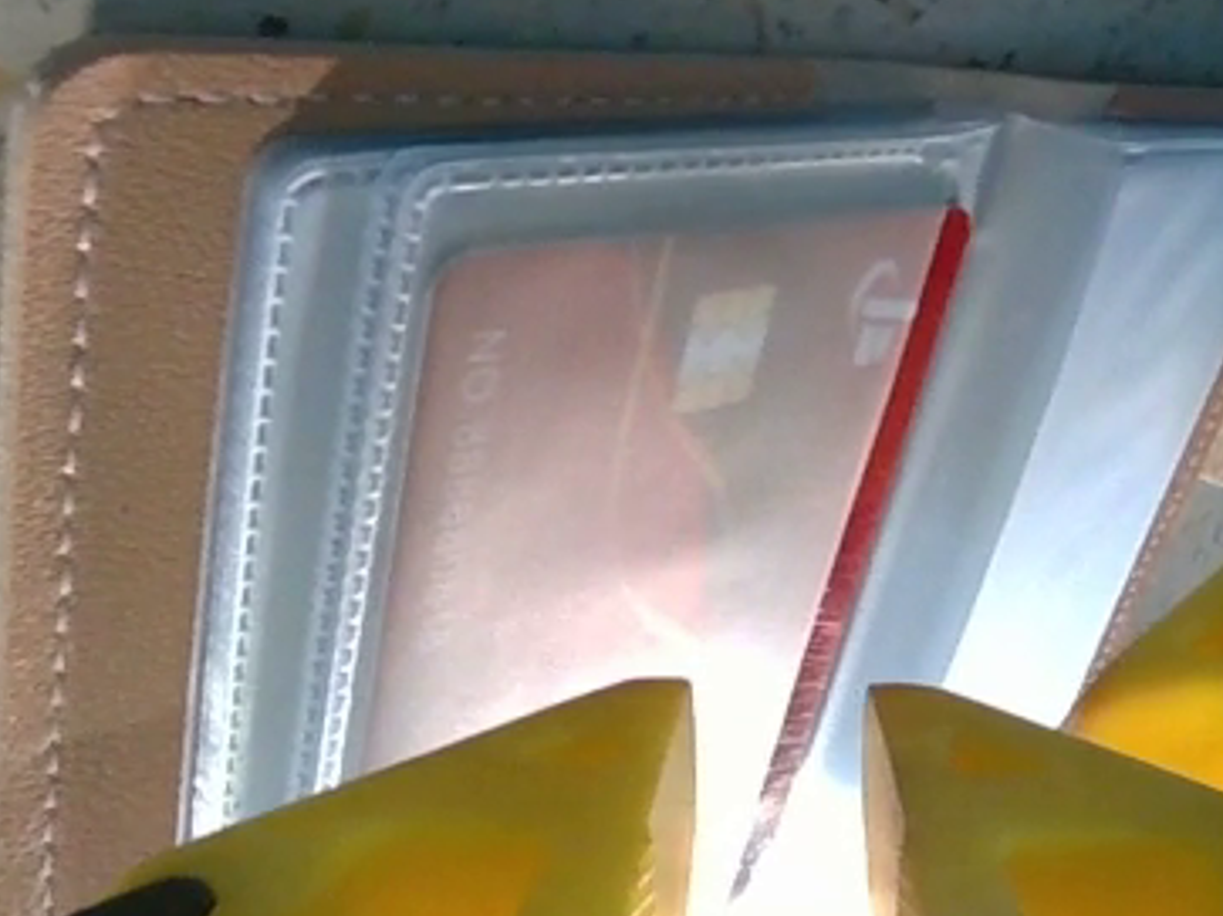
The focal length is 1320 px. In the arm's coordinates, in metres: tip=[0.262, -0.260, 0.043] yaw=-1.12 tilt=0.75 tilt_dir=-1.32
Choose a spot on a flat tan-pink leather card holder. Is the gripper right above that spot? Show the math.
Flat tan-pink leather card holder: pixel (103, 478)
Going straight down, the gripper lands at: (600, 580)
Gap right in the image ≈ -0.030 m
Gap up in the image ≈ 0.026 m
Image right, in the arm's axes = (cos(yaw), sin(yaw)) = (cos(-1.12), sin(-1.12)) = (0.436, -0.900)
Image up, in the arm's axes = (-sin(yaw), cos(yaw)) = (0.900, 0.436)
Move = gap right × image right + gap up × image up = -0.030 × (0.436, -0.900) + 0.026 × (0.900, 0.436) = (0.010, 0.038) m
Goal = tip + move = (0.262, -0.260) + (0.010, 0.038) = (0.272, -0.222) m
Distance to move = √(0.010² + 0.038²) = 0.039 m
Lined up (within 0.02 m)? 0.039 ≥ 0.02, so no
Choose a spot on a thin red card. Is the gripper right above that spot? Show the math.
Thin red card: pixel (663, 512)
Going straight down, the gripper lands at: (600, 580)
Gap right in the image ≈ 0.007 m
Gap up in the image ≈ 0.002 m
Image right, in the arm's axes = (cos(yaw), sin(yaw)) = (cos(-1.12), sin(-1.12)) = (0.436, -0.900)
Image up, in the arm's axes = (-sin(yaw), cos(yaw)) = (0.900, 0.436)
Move = gap right × image right + gap up × image up = 0.007 × (0.436, -0.900) + 0.002 × (0.900, 0.436) = (0.005, -0.005) m
Goal = tip + move = (0.262, -0.260) + (0.005, -0.005) = (0.267, -0.265) m
Distance to move = √(0.005² + (-0.005)²) = 0.007 m
Lined up (within 0.02 m)? 0.007 < 0.02, so yes
